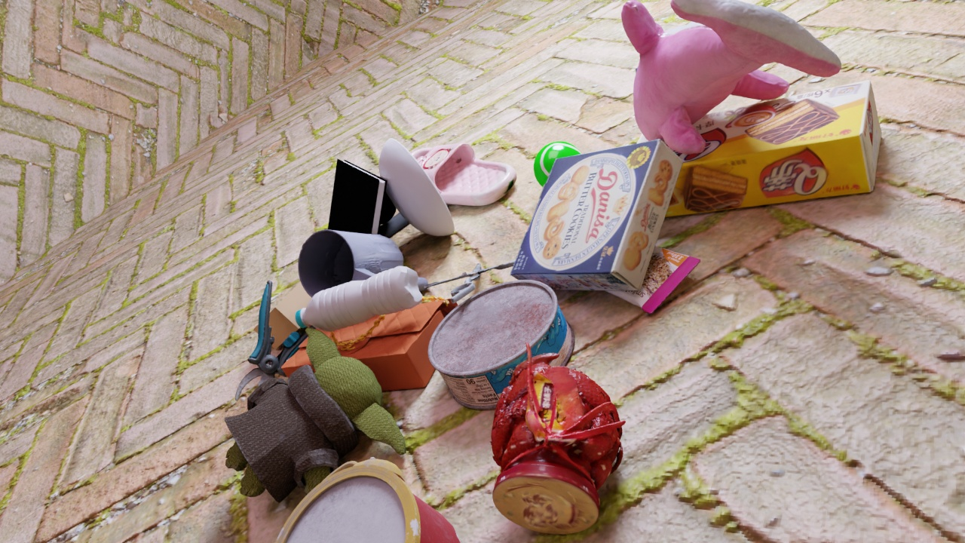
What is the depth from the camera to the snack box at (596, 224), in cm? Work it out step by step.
Edge pixels: (623, 146), (574, 290)
True span across the view ≈ 15.1 cm
Apparent span = sqrt((623 - 574)^2 + (290 - 146)^2) = 152 px
Focal length ≈ 690 px
Distance from the camera = focal length * true span / apparent span = 690 * 15.1 / 152 = 68.5 cm
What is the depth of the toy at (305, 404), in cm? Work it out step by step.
Edge pixels: (226, 463), (382, 391)
True span across the view ≈ 15.9 cm
Apparent span = sqrt((382 - 226)^2 + (463 - 391)^2) = 172 px
Distance from the camera = focal length * true span / apparent span = 690 * 15.9 / 172 = 63.8 cm
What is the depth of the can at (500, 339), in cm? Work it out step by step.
Edge pixels: (434, 369), (555, 294)
True span across the view ≈ 13.2 cm
Apparent span = sqrt((555 - 434)^2 + (369 - 294)^2) = 142 px
Distance from the camera = focal length * true span / apparent span = 690 * 13.2 / 142 = 64.1 cm
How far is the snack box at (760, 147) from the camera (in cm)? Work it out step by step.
Edge pixels: (680, 158), (881, 133)
True span across the view ≈ 20.5 cm
Apparent span = sqrt((881 - 680)^2 + (158 - 133)^2) = 203 px
Distance from the camera = focal length * true span / apparent span = 690 * 20.5 / 203 = 69.7 cm
